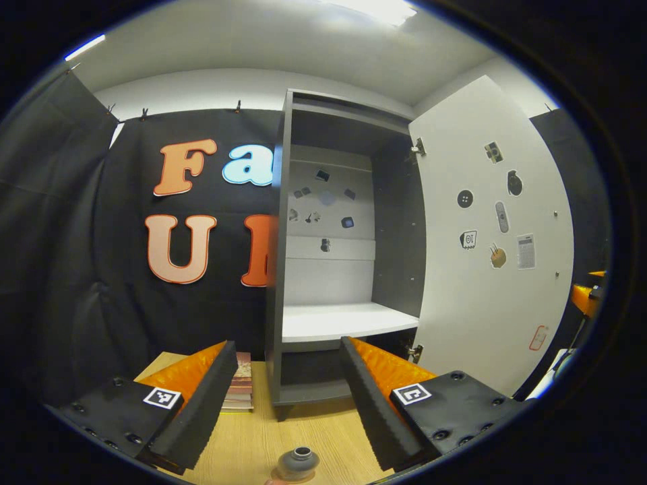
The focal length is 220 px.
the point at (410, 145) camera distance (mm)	520
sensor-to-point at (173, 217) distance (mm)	674
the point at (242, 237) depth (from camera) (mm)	747
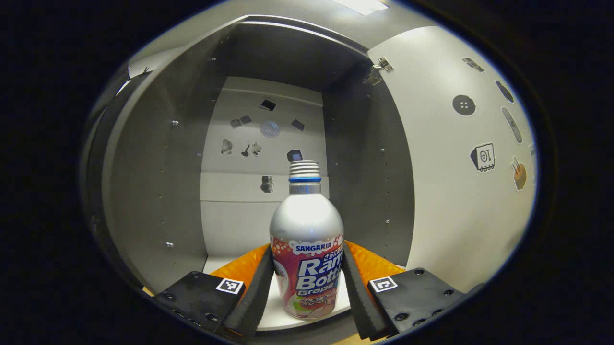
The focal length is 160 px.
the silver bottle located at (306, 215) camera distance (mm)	101
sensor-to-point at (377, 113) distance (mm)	285
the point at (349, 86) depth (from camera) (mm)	364
